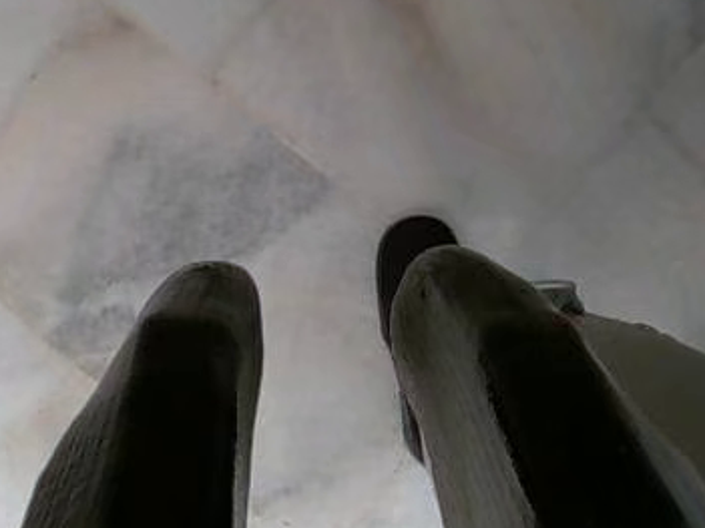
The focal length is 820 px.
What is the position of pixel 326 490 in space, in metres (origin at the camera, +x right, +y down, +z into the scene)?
(-0.022, 0.185, 0.678)

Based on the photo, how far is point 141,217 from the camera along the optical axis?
0.668 m

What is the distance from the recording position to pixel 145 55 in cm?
66.4

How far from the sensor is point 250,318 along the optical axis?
3.64 inches

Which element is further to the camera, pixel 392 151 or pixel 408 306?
pixel 392 151

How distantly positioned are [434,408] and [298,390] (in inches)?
23.41

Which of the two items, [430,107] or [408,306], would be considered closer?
[408,306]

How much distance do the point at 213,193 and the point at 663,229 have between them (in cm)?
36.3

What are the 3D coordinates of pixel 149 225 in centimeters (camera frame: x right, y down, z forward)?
(-16.8, -3.2, 66.8)

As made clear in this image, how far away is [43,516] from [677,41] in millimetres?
708

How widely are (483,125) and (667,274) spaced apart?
18.9 cm

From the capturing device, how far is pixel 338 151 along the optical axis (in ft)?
2.191

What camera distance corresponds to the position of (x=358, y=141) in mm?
668

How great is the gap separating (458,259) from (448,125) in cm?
59.0

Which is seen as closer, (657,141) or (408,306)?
(408,306)

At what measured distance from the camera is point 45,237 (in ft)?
2.192

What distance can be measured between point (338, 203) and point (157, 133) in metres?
0.161

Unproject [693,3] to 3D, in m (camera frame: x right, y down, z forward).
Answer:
(0.274, -0.211, 0.680)

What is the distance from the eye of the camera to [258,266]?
669mm

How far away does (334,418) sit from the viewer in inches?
26.60

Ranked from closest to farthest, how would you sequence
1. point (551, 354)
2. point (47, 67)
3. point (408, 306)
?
point (551, 354) < point (408, 306) < point (47, 67)

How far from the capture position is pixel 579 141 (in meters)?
0.676

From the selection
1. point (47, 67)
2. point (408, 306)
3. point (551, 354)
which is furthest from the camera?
point (47, 67)
